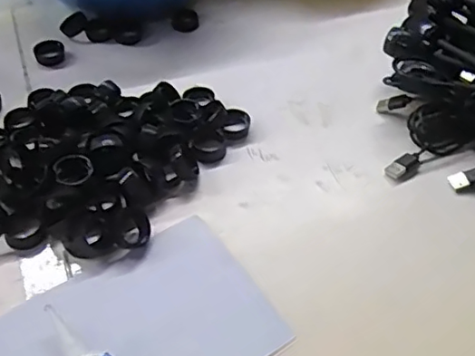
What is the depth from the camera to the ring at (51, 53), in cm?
57.6
